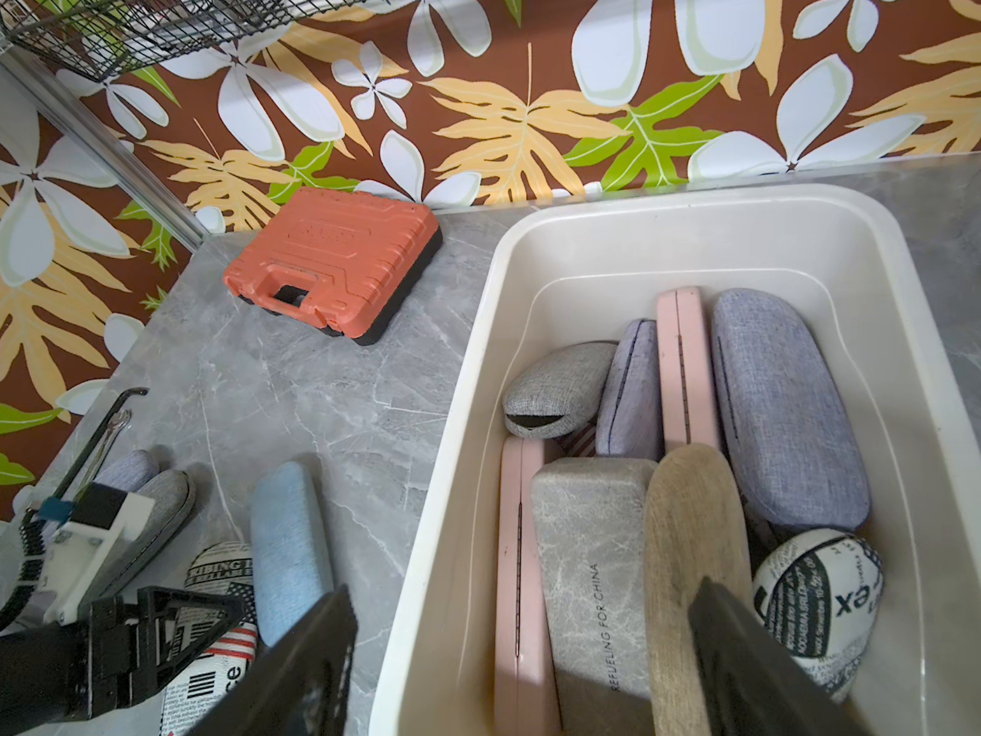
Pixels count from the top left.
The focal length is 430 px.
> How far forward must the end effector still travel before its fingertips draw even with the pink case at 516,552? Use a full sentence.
Counting only the direction the gripper points, the pink case at 516,552 is ahead of the jaw tips by 11.9 cm.
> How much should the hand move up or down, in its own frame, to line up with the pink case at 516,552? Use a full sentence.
For the arm to point straight at the pink case at 516,552, its up/down shift in the gripper frame is 11.3 cm down.
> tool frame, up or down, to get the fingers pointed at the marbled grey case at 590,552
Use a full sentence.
To aim directly at the marbled grey case at 590,552, the end effector must shift, in its own frame, down.
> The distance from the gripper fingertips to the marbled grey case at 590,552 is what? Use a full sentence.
The straight-line distance between the gripper tips and the marbled grey case at 590,552 is 13.9 cm.
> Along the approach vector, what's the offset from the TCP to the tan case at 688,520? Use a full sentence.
For the fingertips to be even with the tan case at 688,520, the arm must advance 6.4 cm.
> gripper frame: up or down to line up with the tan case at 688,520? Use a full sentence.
For pointing at the tan case at 688,520, the required vertical shift in the tool frame is down.
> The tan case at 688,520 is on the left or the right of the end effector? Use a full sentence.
Relative to my fingers, the tan case at 688,520 is on my right.
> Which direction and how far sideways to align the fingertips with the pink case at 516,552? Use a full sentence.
With respect to the gripper tips, the lateral displacement of the pink case at 516,552 is 0.3 cm to the right.
